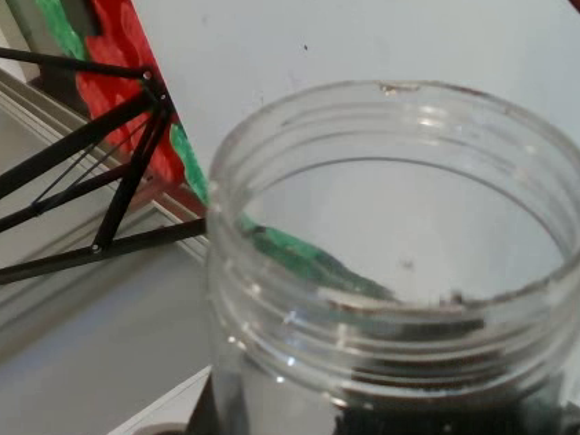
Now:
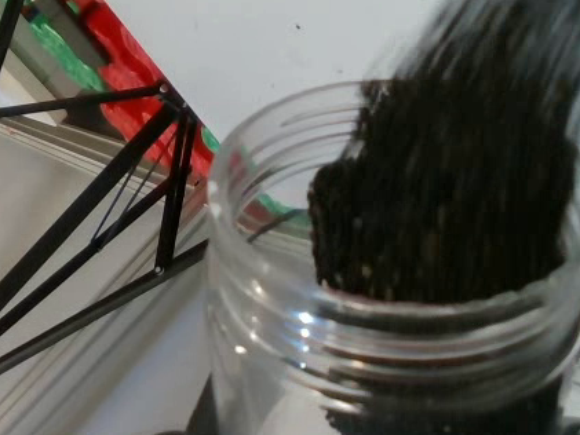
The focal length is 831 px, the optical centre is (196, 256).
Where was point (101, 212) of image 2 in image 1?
[48, 180]
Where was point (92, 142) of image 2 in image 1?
[55, 110]
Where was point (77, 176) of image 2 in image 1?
[30, 140]
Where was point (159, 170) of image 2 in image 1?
[116, 155]
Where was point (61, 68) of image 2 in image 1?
[47, 27]
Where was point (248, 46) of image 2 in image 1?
[250, 53]
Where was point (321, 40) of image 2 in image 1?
[324, 67]
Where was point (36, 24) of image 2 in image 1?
out of view
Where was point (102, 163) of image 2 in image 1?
[60, 133]
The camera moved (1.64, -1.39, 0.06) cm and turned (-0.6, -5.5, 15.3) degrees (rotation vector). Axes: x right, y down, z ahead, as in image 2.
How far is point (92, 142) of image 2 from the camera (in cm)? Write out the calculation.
Same point in image 1: (55, 110)
Lens distortion: small
Corrected for the turn = (55, 110) rotated by (0.6, 5.5, -15.3) degrees = (101, 135)
Disparity in x = 101 - 92 = 9 px, too small to triangulate
Depth by eye ~ 148.2 cm
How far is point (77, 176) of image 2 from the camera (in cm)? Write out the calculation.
Same point in image 1: (30, 140)
Lens distortion: small
Corrected for the turn = (30, 140) rotated by (0.6, 5.5, -15.3) degrees = (85, 170)
Disparity in x = 85 - 77 = 8 px, too small to triangulate
Depth by eye ~ 158.2 cm
